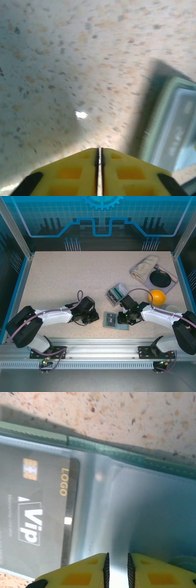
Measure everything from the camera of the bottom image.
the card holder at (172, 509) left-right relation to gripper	right
